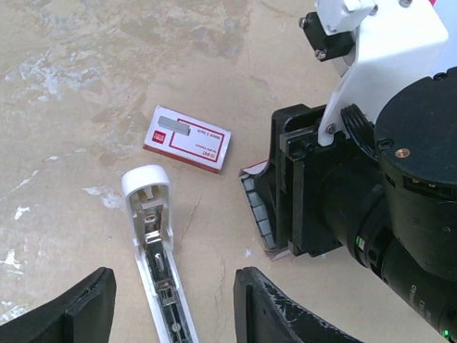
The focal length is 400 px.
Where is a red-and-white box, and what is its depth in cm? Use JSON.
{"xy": [182, 138], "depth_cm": 33.7}
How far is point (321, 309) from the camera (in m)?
0.353
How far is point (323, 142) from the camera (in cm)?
21.9
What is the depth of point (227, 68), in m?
0.372
